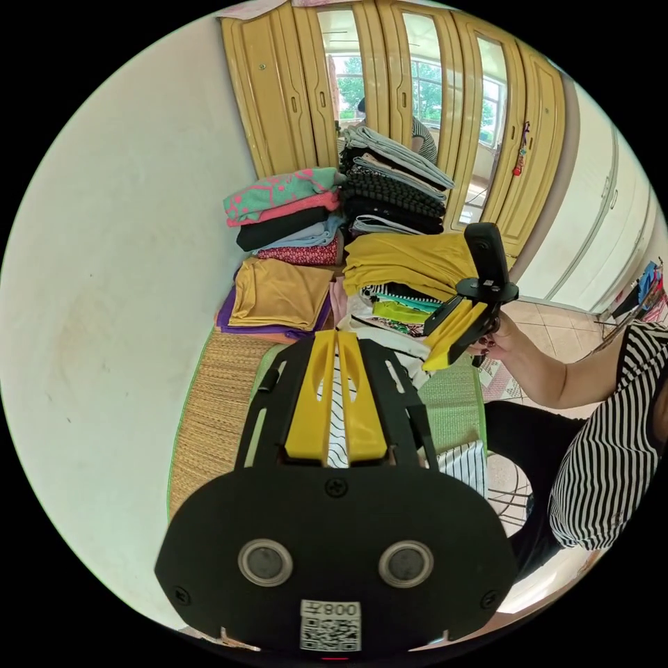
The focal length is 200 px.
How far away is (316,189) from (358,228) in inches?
10.15

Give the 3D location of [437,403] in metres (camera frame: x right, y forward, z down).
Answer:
(0.354, 0.628, 0.219)

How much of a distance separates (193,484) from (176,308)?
697mm

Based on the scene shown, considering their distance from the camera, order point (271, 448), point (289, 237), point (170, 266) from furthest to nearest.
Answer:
point (289, 237)
point (170, 266)
point (271, 448)

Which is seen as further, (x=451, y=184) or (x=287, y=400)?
(x=451, y=184)

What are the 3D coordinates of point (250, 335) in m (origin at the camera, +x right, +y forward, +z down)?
(-0.364, 0.774, -0.027)

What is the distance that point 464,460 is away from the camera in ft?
1.689

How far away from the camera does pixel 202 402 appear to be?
0.671 m

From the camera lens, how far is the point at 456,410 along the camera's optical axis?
60.9cm

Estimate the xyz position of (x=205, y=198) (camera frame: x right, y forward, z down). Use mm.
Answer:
(-608, 630, -659)

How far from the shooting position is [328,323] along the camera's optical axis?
805 mm

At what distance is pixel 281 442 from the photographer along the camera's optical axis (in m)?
0.065

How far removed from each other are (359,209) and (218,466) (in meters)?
1.203

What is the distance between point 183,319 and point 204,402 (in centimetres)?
35.4

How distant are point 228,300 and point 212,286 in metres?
0.135

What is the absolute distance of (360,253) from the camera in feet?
1.910

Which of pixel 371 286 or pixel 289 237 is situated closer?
pixel 371 286

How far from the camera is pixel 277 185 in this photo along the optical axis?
0.635 metres

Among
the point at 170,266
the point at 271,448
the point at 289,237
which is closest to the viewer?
the point at 271,448

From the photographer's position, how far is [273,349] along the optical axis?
30.11 inches

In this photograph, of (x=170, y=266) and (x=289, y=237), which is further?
(x=289, y=237)

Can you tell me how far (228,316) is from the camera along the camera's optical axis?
2.509ft

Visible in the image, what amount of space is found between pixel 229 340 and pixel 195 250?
1.432ft
